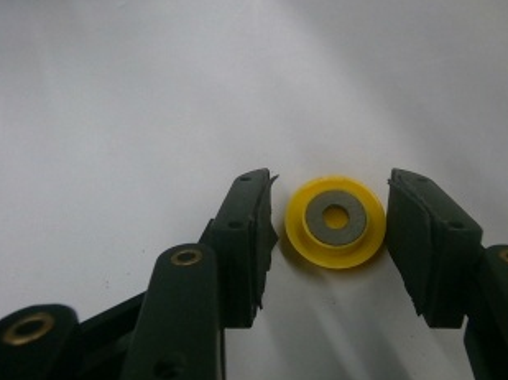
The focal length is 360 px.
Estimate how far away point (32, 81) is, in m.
0.140
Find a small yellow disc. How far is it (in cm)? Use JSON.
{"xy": [334, 213], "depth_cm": 9.4}
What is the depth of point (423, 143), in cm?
12.6
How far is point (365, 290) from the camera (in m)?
0.102
